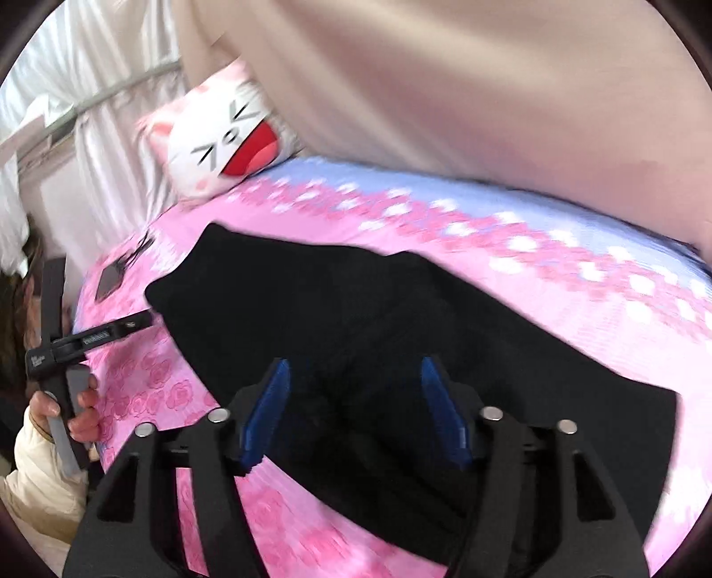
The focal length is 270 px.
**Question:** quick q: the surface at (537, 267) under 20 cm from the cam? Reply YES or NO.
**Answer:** NO

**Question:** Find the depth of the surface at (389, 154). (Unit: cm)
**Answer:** Around 49.3 cm

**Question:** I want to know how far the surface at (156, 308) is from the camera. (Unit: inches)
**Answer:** Around 12.1 in

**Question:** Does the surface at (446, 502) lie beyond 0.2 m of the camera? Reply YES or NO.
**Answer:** NO

